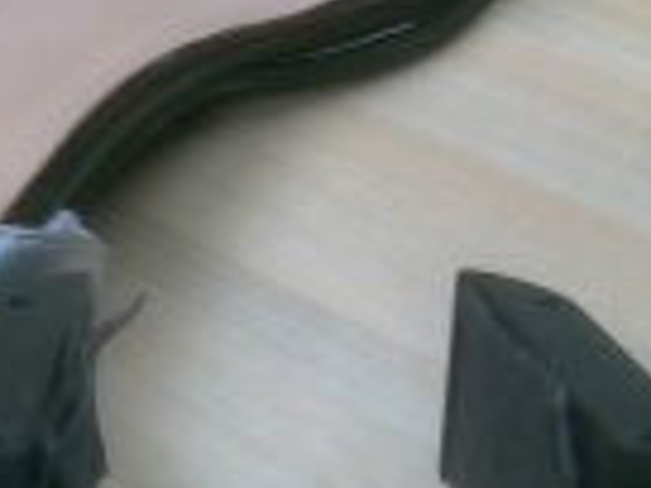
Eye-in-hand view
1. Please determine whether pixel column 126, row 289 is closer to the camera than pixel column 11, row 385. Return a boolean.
false
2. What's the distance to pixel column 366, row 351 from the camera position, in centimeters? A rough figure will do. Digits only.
17
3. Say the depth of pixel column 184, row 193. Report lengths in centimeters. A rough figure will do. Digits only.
19
